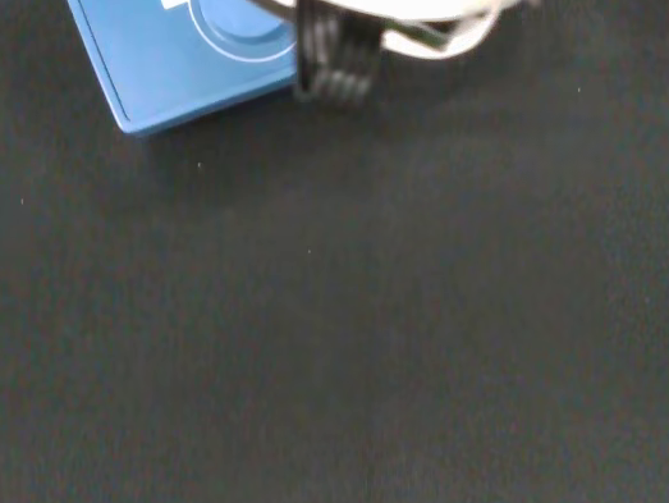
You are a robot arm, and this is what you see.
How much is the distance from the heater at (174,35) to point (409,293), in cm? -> Roughly 12.0 cm.
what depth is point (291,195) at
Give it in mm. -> 288 mm or so.
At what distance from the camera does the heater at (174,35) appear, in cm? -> About 26.9 cm from the camera.
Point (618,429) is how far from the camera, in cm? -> It's 25.6 cm away.
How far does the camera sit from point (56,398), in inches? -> It's roughly 11.0 in from the lens.
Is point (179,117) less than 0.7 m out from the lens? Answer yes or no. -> yes
